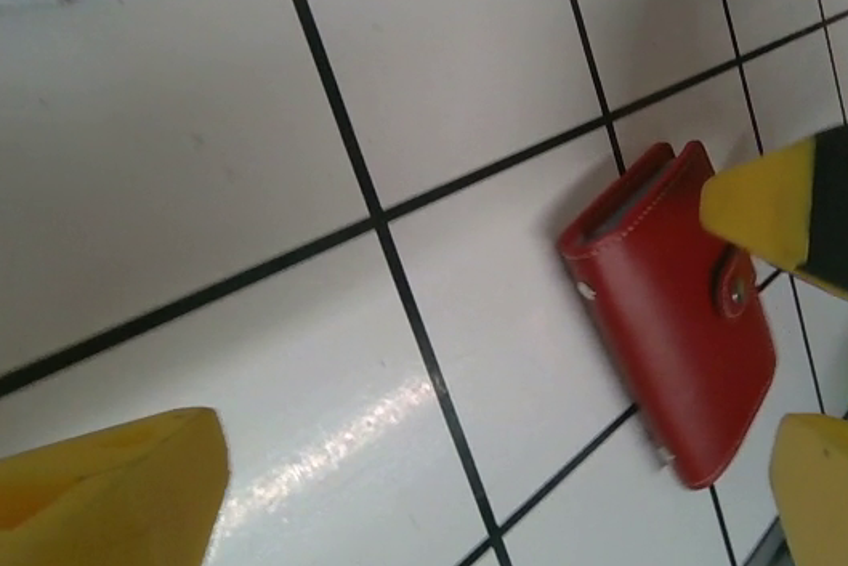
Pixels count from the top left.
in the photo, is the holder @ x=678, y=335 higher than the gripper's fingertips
Yes.
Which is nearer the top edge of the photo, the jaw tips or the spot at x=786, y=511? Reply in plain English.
The jaw tips are nearer the top of the photo than the spot at x=786, y=511.
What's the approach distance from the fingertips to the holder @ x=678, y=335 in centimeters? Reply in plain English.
The holder @ x=678, y=335 lies ahead of the gripper tips, along the gripper axis, by 10 cm.
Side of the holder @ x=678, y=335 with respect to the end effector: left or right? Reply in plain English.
Relative to the end effector, the holder @ x=678, y=335 falls on the right.
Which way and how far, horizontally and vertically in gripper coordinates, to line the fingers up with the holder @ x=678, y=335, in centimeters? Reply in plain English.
Aligning the claw with the holder @ x=678, y=335 in the tool frame takes 6 cm to the right and 6 cm down.
